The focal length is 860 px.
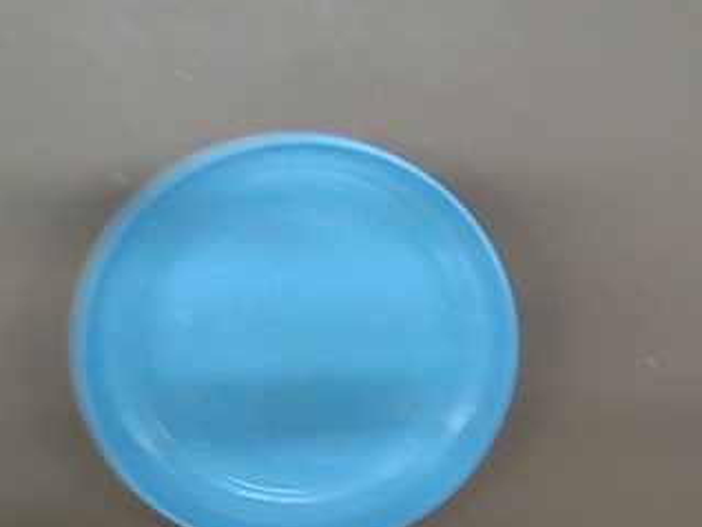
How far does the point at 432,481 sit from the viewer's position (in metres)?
0.42

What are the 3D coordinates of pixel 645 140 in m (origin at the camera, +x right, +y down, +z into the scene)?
(0.141, -0.058, 0.410)

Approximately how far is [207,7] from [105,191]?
0.306 feet

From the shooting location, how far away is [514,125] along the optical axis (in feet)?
1.32

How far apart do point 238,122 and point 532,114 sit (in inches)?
5.35

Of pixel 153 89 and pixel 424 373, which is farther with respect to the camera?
pixel 424 373

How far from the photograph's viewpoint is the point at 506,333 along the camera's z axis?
15.86 inches

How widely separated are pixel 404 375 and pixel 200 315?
0.331 ft

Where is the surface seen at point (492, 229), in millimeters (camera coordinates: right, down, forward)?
(68, -16, 412)

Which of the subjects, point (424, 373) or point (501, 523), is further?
point (501, 523)

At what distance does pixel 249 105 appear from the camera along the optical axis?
0.39 m

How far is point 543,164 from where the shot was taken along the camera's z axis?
0.41 metres

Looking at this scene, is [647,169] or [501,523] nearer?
[647,169]

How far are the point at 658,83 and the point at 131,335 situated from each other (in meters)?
0.27

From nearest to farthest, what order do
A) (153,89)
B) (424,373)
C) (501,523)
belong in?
(153,89) < (424,373) < (501,523)

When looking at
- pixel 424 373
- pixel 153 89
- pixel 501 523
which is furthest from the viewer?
pixel 501 523

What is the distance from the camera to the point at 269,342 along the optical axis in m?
0.40

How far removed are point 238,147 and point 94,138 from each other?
2.64 inches

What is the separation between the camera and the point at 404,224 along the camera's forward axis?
39.4cm

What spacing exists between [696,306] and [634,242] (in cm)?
4.9

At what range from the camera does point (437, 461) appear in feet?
1.37

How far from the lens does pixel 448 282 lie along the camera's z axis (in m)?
0.40

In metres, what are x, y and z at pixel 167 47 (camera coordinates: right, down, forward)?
(-0.080, -0.094, 0.381)
